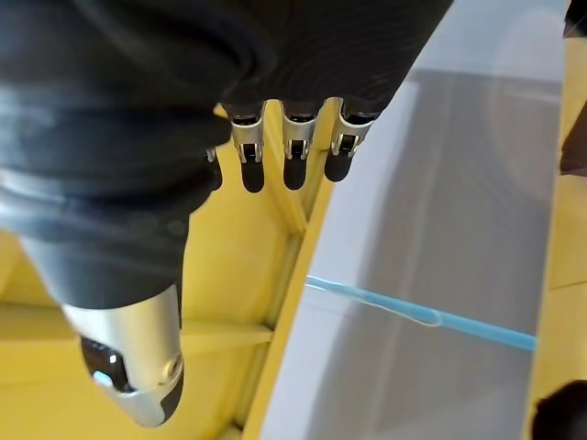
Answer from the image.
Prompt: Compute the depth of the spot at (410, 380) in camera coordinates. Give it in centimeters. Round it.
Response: The depth is 62 centimeters.

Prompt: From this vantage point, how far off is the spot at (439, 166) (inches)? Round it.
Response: Around 29 inches.

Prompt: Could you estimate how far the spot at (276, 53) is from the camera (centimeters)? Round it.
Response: The camera is 6 centimeters from the spot at (276, 53).

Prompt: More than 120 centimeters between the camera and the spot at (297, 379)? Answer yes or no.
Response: No.

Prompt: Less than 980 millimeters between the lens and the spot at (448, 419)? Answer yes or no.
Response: Yes.

